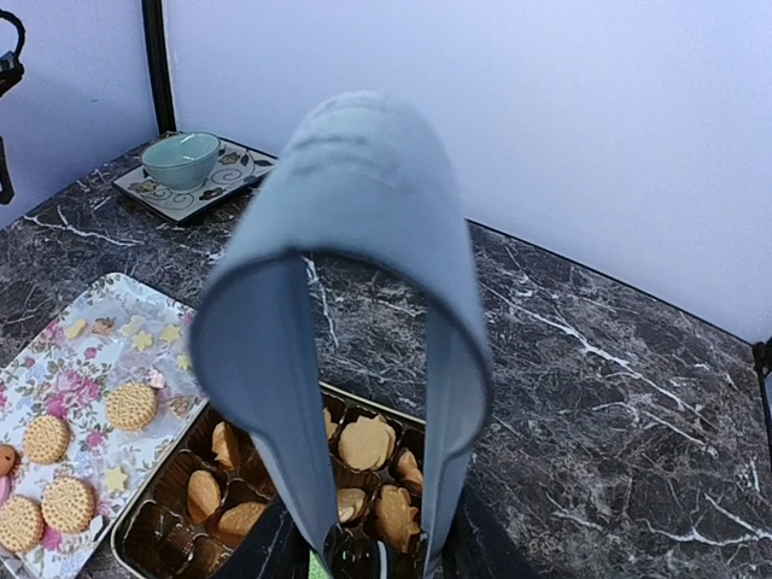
Q: Does the golden cookie at x=133, y=403 appear somewhere other than left of the photo's centre?
A: No
Q: Suppose two copies of the golden cookie at x=133, y=403 slid sideways at the same speed in opposite directions. Which way, right or left, is the one that exits the photo last going?
A: Right
Q: If I push the orange-brown cookie at x=46, y=434 from its right side, will it move away from the centre or toward the centre of the photo?
A: Away from the centre
